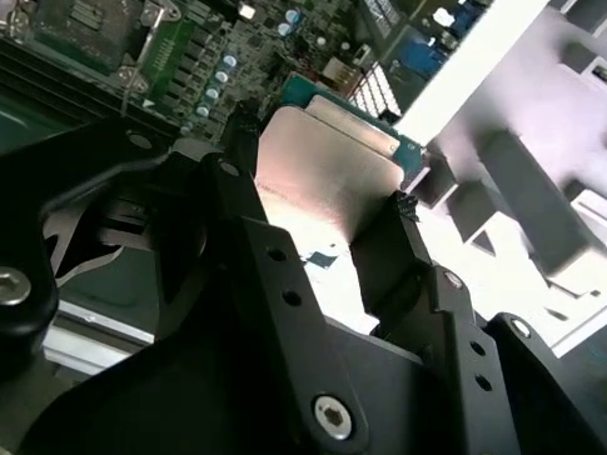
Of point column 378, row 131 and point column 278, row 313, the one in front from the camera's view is point column 278, row 313.
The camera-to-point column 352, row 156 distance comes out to 14 cm.
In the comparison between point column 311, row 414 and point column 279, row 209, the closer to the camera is point column 311, row 414.
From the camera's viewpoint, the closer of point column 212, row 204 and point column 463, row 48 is point column 212, row 204.
